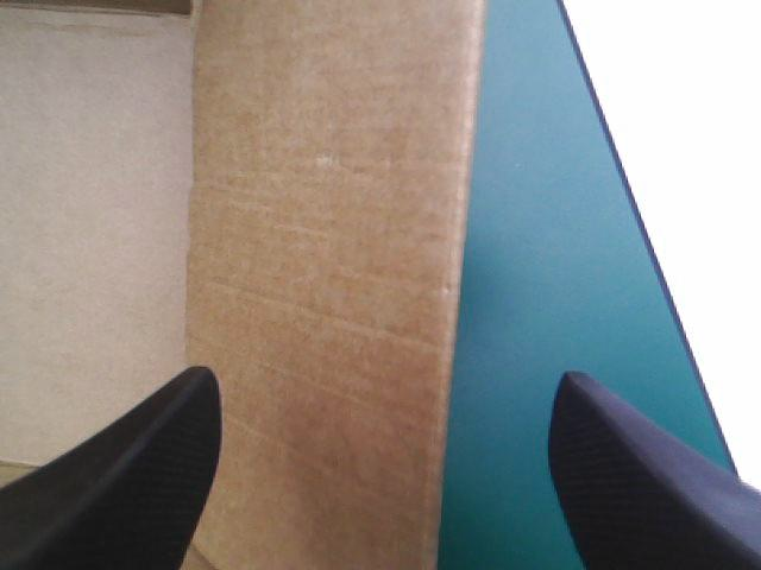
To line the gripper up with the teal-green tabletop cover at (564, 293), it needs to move 6.9 cm to the right.
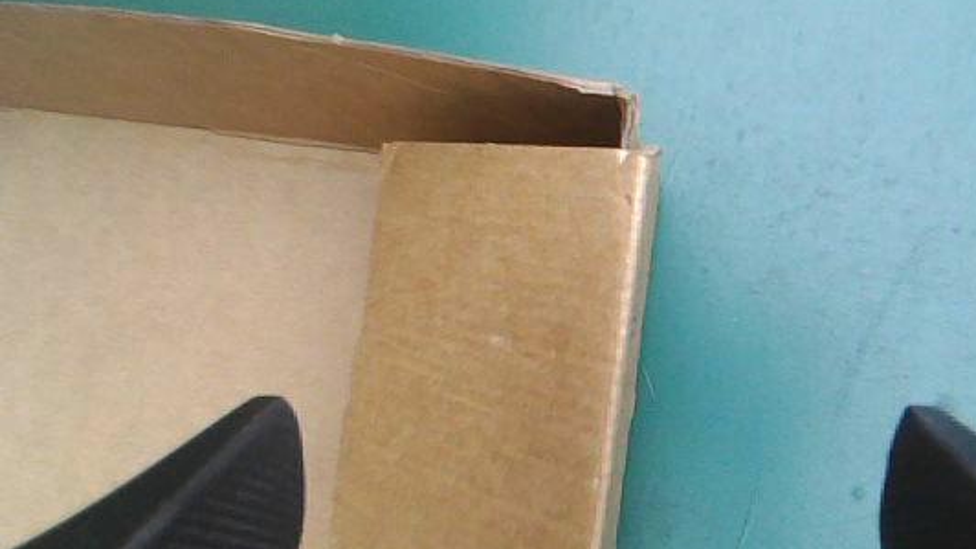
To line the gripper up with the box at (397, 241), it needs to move 5.2 cm to the left.
